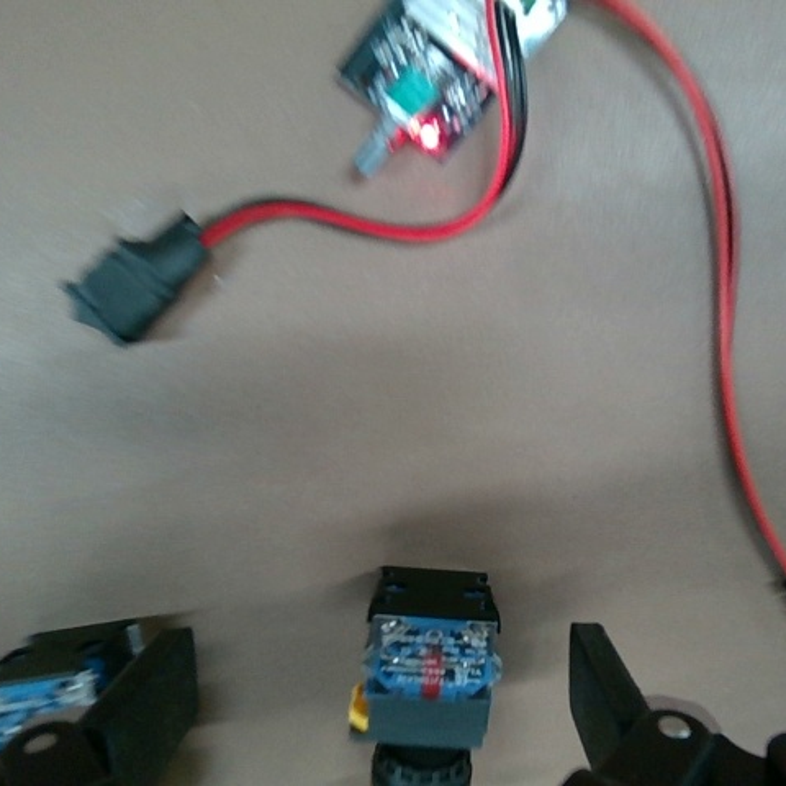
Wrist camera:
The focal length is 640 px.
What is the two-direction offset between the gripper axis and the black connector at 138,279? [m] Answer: Left: 0.064 m, up: 0.093 m
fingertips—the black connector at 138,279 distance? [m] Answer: Approximately 0.113 m
